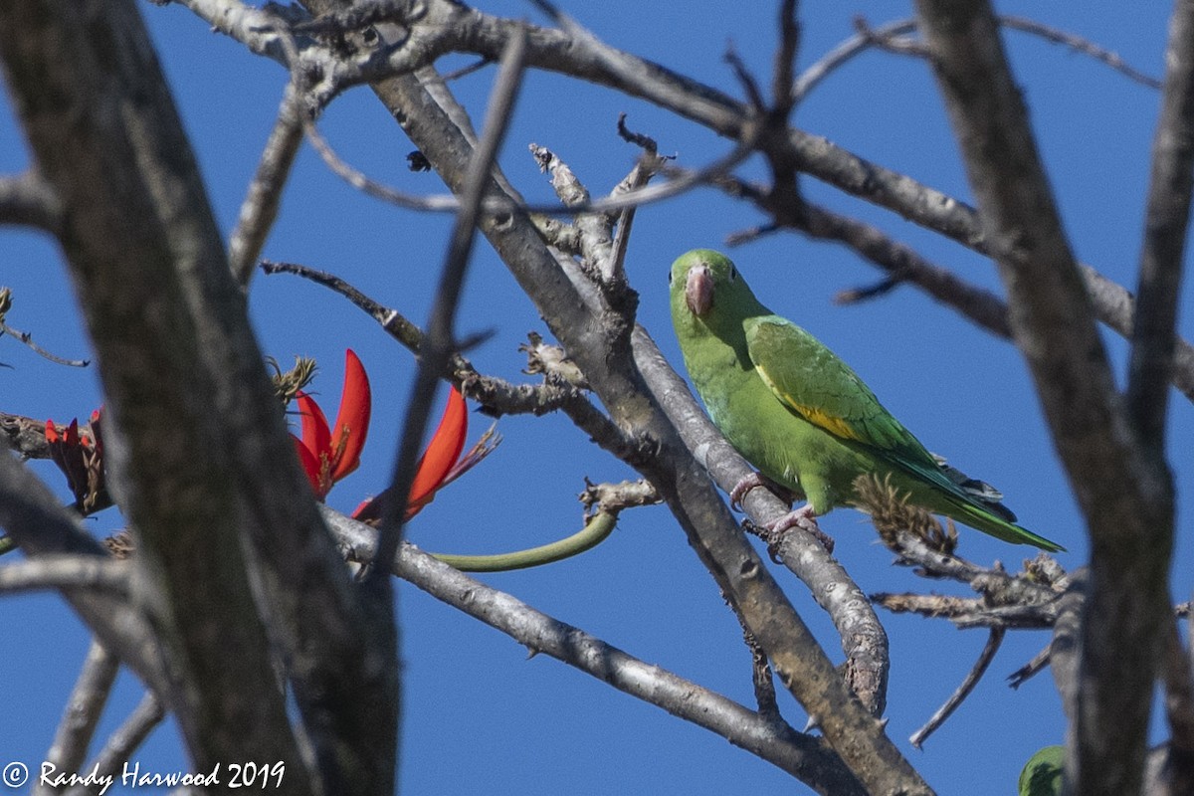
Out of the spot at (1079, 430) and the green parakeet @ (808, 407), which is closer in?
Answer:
The spot at (1079, 430) is in front.
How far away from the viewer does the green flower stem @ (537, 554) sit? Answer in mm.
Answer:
It's 701 millimetres away.
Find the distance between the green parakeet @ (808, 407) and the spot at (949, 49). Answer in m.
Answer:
I get 0.517 metres.
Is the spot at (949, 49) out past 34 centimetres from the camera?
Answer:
Yes.
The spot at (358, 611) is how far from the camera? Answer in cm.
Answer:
Estimated at 49.3 centimetres.
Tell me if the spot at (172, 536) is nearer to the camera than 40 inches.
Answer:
Yes.
